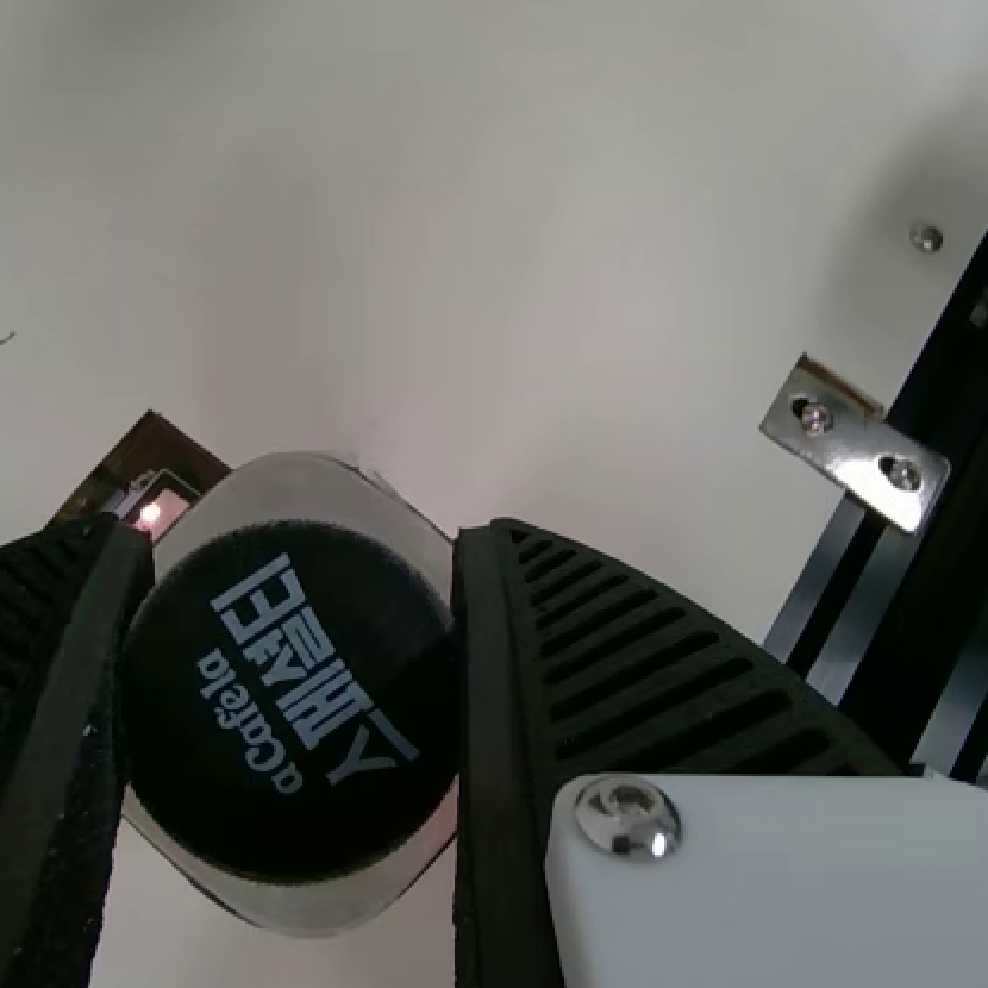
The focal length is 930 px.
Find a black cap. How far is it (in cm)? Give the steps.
Position in the image: (286, 672)
Opposite edges: (281, 525), (297, 881)
Span in pixels = sqrt((297 - 281)^2 + (881 - 525)^2) = 356 px
Real span ≈ 3.9 cm
Distance = focal length * real span / span in pixels = 930 * 3.9 / 356 = 10.2 cm
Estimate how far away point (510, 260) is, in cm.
35.7
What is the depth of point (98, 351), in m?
0.33
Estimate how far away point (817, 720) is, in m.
0.08
